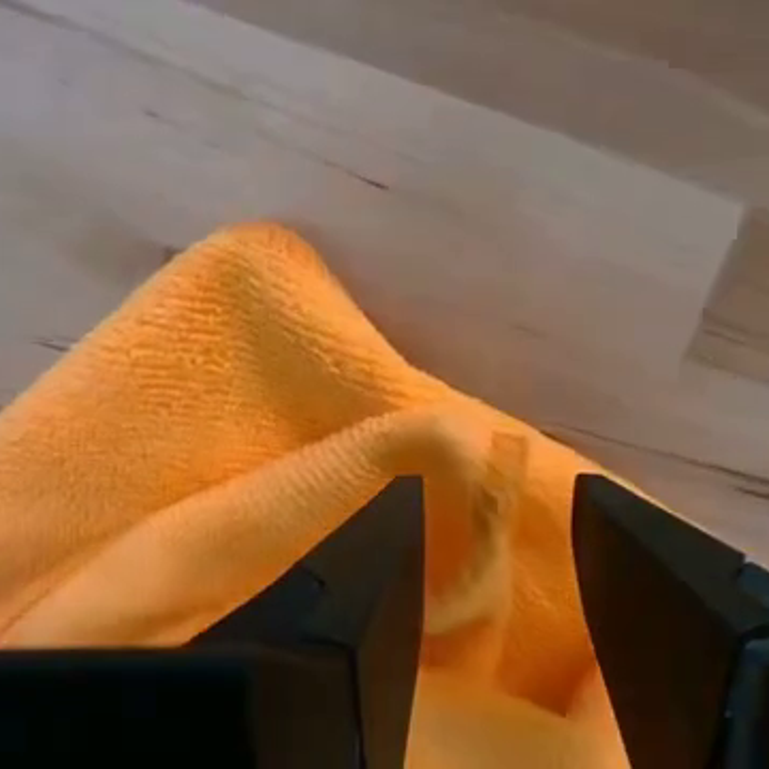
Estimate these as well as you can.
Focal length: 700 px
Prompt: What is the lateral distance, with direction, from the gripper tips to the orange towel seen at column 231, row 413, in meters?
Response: Left 0.052 m.

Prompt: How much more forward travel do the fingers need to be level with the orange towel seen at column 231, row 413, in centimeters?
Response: About 2.9 cm.

